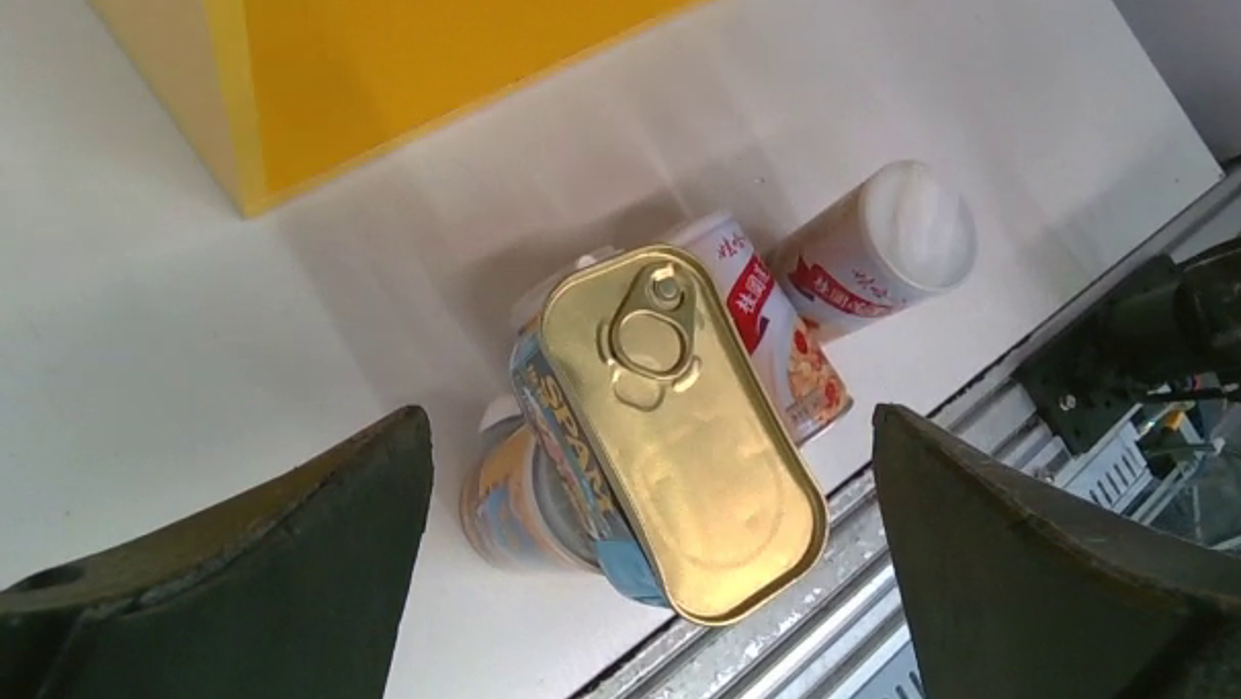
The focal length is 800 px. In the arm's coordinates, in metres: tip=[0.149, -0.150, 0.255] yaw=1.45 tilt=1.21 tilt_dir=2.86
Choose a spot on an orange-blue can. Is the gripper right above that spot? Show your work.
Orange-blue can: at (496, 499)
Where the gripper would land: (509, 486)
Offset right in the picture ≈ 0.004 m
Offset up in the picture ≈ -0.001 m
Picture right, in the arm's axes = (cos(yaw), sin(yaw)) = (cos(1.45), sin(1.45)) = (0.121, 0.993)
Picture up, in the arm's axes = (-sin(yaw), cos(yaw)) = (-0.993, 0.121)
Move = offset right × picture right + offset up × picture up = 0.004 × (0.121, 0.993) + (-0.001) × (-0.993, 0.121) = (0.001, 0.004) m
Target = tip + move = (0.149, -0.150) + (0.001, 0.004) = (0.150, -0.146) m
Distance to move = √(0.001² + 0.004²) = 0.004 m
Lined up (within 0.02 m)? 0.004 < 0.02, so yes
